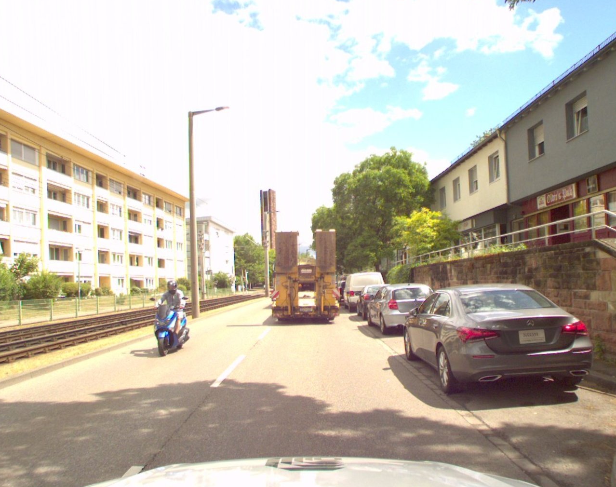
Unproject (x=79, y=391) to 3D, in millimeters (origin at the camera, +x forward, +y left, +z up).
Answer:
(6679, 3380, -2157)

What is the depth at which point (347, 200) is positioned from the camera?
29725mm

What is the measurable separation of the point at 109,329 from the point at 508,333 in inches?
690

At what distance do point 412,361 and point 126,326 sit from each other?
15.0 meters

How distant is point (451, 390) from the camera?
6324mm

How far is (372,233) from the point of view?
28036mm

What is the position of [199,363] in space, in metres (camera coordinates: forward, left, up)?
(9.04, 2.16, -2.34)

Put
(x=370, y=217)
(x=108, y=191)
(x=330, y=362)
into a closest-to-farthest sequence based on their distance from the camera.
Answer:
(x=330, y=362)
(x=370, y=217)
(x=108, y=191)

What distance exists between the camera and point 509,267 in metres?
10.7

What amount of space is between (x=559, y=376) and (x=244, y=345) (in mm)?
7086

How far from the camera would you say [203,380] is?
23.9 feet

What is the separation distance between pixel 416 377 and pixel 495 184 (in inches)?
641

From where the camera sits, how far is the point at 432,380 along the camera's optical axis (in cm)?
722

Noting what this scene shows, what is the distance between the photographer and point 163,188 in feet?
203

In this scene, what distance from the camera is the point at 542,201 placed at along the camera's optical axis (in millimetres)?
18044

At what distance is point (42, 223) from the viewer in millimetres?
39056

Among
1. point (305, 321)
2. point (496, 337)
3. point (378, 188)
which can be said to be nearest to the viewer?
point (496, 337)

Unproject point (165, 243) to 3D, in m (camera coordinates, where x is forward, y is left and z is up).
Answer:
(63.12, 19.41, -0.05)

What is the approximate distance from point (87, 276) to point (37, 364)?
130 ft

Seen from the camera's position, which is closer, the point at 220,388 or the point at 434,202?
the point at 220,388

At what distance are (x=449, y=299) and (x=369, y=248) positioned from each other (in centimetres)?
2087

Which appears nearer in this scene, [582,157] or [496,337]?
[496,337]

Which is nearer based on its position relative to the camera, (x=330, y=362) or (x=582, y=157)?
(x=330, y=362)
